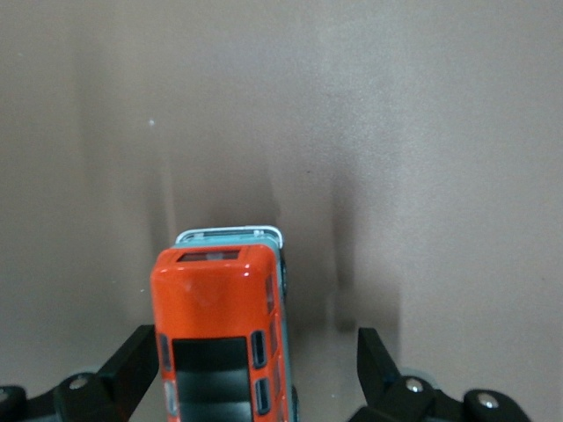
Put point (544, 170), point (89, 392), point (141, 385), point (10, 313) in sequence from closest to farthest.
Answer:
point (89, 392) → point (141, 385) → point (544, 170) → point (10, 313)

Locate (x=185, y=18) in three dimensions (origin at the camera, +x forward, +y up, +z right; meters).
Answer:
(0.153, 0.088, -0.045)

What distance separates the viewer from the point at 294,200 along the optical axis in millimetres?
160

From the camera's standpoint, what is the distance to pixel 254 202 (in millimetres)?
161

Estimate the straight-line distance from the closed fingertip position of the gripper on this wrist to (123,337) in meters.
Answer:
0.07

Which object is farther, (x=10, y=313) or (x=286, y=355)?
(x=10, y=313)

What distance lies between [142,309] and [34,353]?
0.06m

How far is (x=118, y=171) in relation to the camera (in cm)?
16.3

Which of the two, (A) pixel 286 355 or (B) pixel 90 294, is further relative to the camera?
(B) pixel 90 294

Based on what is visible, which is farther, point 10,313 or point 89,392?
point 10,313

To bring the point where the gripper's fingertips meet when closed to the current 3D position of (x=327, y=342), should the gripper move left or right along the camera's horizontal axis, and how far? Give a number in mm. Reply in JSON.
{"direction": "right", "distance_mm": 32}

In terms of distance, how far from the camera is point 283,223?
161mm

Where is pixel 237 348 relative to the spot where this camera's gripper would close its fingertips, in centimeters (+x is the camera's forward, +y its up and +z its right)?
(-5.1, 1.5, -0.5)

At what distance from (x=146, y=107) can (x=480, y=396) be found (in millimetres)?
170

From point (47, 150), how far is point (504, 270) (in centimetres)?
22.5

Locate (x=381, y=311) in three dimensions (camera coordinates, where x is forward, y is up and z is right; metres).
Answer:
(0.163, -0.048, 0.047)

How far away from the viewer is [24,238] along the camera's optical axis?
169mm

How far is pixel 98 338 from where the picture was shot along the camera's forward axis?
6.80 inches

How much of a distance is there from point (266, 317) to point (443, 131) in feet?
0.37

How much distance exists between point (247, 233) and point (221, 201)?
24mm

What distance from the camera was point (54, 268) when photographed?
170 mm

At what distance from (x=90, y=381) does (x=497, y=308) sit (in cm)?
17.1

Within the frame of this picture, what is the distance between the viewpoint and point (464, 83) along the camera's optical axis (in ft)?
0.49

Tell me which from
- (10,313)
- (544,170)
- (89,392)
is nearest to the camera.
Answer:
(89,392)

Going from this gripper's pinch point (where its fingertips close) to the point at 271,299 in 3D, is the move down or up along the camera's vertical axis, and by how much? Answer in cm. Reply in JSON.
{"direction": "up", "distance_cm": 3.0}

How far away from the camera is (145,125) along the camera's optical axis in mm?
159

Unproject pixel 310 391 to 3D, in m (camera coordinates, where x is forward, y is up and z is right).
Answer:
(0.170, -0.090, 0.014)
